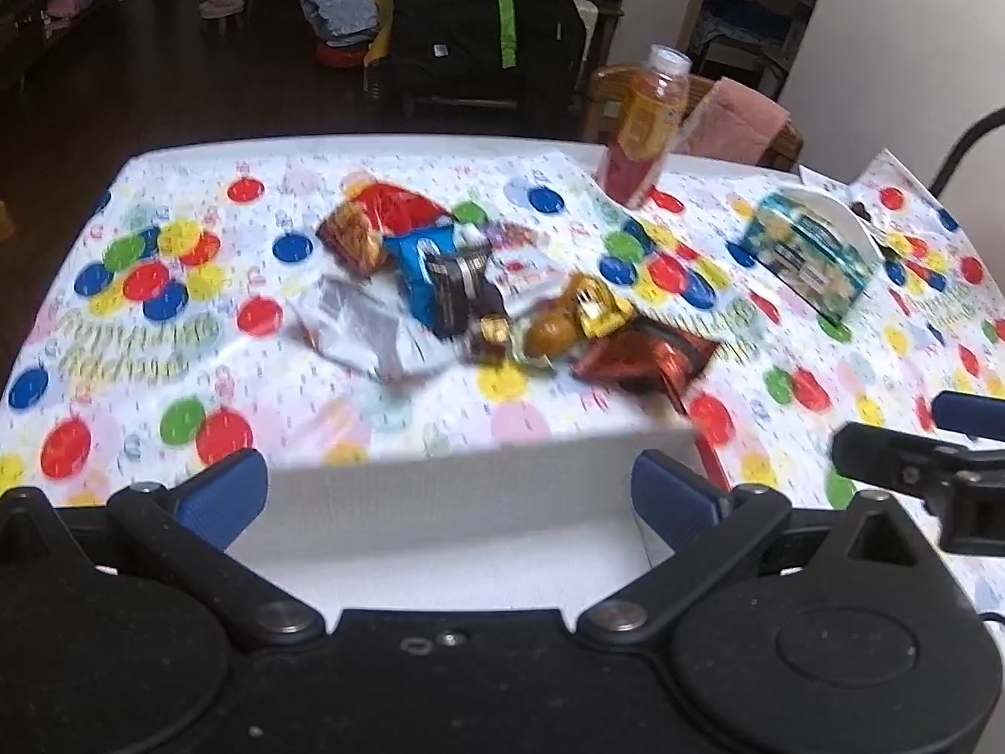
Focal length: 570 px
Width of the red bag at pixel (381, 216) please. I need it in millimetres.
44 mm.
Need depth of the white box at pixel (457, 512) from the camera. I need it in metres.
0.305 m.
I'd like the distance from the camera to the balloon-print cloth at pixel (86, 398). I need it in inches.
14.3 in.
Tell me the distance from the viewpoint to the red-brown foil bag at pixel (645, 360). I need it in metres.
0.407 m.
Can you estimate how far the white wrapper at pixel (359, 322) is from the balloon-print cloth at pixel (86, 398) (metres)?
0.226 m.
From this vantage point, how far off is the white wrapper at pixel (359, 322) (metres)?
0.425 m.
